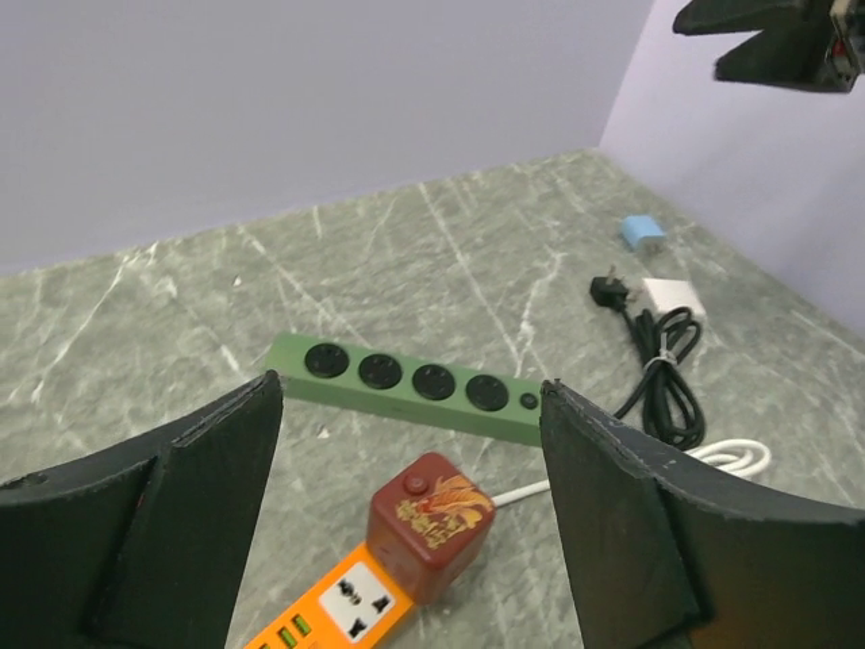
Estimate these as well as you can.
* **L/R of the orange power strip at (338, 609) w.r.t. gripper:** left
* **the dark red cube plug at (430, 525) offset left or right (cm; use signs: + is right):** +0.6
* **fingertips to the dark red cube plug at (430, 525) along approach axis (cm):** 1.9
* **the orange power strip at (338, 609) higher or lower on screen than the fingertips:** lower
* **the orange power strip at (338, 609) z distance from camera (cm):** 30.7
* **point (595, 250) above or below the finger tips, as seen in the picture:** above
